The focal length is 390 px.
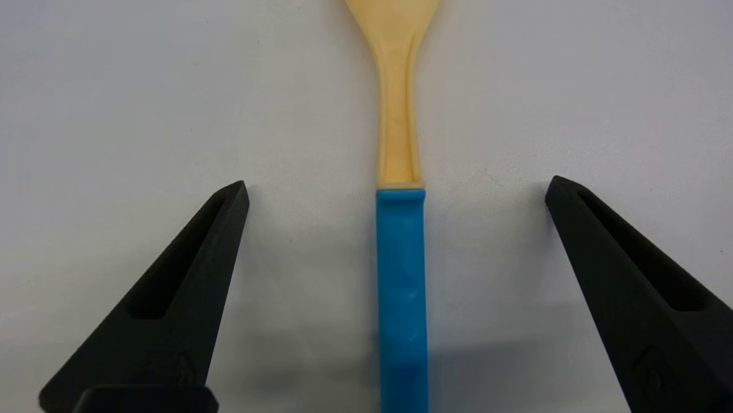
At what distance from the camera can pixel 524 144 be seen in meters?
0.130

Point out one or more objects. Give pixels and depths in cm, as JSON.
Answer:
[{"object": "spoon", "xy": [400, 254], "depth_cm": 11.8}]

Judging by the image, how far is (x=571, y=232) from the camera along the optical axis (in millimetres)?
103

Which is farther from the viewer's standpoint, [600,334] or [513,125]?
[513,125]

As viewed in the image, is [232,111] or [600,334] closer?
[600,334]

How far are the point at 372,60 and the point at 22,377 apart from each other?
0.508 feet

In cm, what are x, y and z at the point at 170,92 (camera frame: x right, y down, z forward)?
(-6.7, -3.9, 13.4)

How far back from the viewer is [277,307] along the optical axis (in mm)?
127

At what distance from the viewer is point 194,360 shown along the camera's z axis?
0.079 m

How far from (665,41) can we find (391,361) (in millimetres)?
140

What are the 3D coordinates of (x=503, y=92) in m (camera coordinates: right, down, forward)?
(0.046, -0.038, 0.132)

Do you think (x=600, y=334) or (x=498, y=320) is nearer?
(x=600, y=334)

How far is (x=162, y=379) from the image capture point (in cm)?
6.7

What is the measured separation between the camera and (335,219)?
5.09 inches

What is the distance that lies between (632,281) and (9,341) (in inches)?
7.11

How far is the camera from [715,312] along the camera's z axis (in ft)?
0.233

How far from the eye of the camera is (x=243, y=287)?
128 mm
